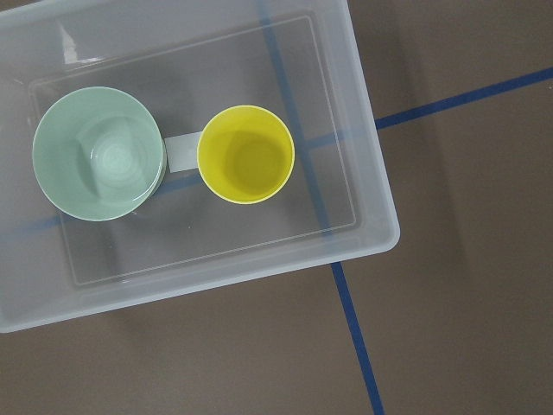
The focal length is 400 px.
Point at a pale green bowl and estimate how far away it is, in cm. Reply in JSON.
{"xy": [98, 149], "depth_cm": 40.2}
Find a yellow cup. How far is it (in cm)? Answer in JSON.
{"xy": [246, 155], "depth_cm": 39.2}
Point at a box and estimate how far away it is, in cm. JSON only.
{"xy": [199, 58], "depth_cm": 39.8}
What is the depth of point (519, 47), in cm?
38.1
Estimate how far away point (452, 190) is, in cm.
38.4
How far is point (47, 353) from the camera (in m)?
0.407
